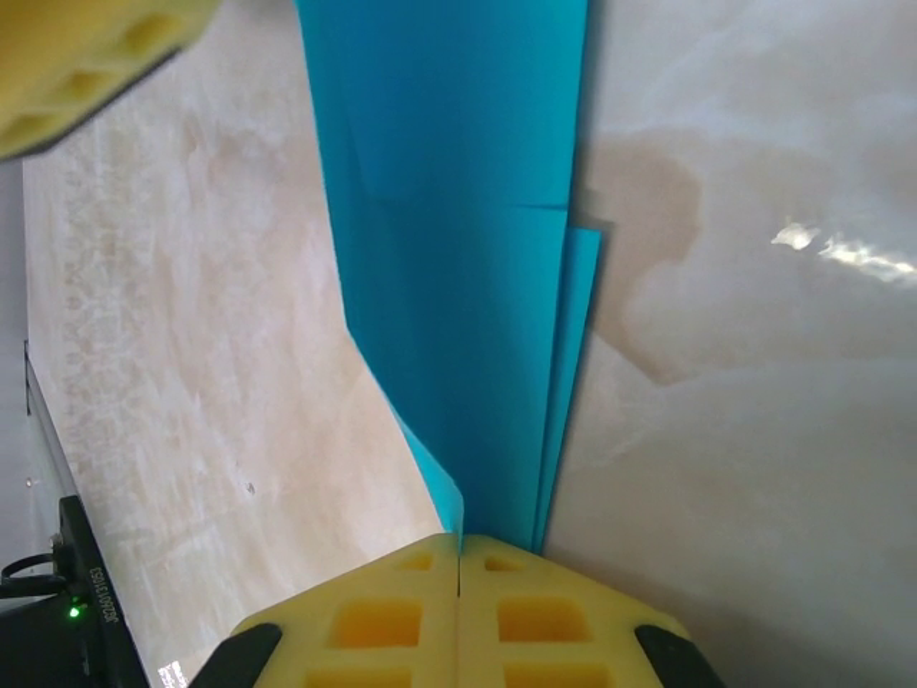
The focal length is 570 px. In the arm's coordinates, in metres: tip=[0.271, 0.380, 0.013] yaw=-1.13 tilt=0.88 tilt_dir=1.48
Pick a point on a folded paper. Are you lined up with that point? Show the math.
Folded paper: at (459, 215)
Spot straight below the gripper: (482, 554)
Gap right in the image ≈ 0.003 m
Gap up in the image ≈ 0.056 m
Image right, in the arm's axes = (cos(yaw), sin(yaw)) = (cos(-1.13), sin(-1.13)) = (0.427, -0.904)
Image up, in the arm's axes = (-sin(yaw), cos(yaw)) = (0.904, 0.427)
Move = gap right × image right + gap up × image up = 0.003 × (0.427, -0.904) + 0.056 × (0.904, 0.427) = (0.052, 0.021) m
Target = tip + move = (0.271, 0.380) + (0.052, 0.021) = (0.323, 0.401) m
Distance to move = √(0.052² + 0.021²) = 0.056 m
Lined up (within 0.02 m)? 0.056 ≥ 0.02, so no
